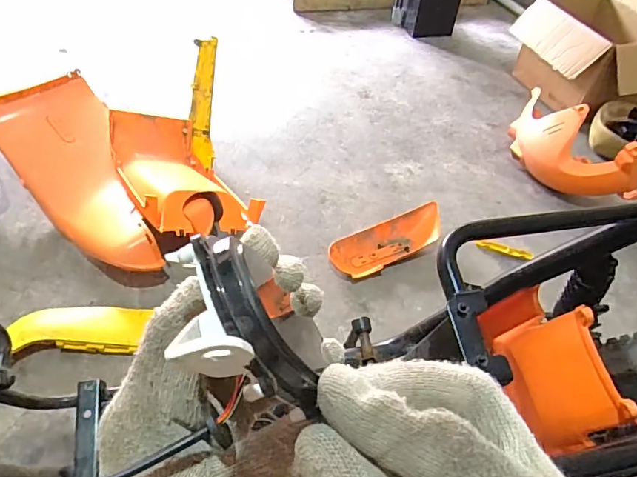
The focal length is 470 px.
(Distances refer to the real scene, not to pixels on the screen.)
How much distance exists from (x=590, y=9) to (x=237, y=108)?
1.44 meters

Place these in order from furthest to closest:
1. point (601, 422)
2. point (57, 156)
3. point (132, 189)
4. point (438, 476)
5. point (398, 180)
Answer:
point (398, 180), point (57, 156), point (132, 189), point (601, 422), point (438, 476)

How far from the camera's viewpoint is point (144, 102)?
5.155ft

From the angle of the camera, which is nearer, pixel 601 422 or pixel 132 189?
pixel 601 422

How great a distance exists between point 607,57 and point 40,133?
5.554 feet

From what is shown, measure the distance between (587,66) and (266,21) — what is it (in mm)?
1273

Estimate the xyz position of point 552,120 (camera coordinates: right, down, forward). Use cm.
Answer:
(69.0, -34.8, 138.9)

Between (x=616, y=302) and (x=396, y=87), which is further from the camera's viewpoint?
(x=396, y=87)

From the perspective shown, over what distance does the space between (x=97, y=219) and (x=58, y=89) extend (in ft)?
1.22

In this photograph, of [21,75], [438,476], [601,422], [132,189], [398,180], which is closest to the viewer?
[438,476]

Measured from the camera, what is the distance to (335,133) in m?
1.55

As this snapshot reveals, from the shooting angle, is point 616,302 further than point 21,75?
No

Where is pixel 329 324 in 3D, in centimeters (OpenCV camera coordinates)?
(2.6, 19.2, 104.7)

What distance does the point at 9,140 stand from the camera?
3.973 ft

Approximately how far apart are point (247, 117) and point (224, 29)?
62.3cm

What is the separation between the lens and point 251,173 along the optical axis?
1.38 metres

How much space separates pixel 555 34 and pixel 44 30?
1878 millimetres

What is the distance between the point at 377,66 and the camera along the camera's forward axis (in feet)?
6.21

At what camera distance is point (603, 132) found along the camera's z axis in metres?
1.53

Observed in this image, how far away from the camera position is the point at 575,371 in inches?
20.68

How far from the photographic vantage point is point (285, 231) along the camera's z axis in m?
1.24

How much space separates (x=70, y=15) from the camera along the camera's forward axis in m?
1.96

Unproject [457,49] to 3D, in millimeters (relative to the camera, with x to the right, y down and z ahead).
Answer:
(608, -827, 2076)
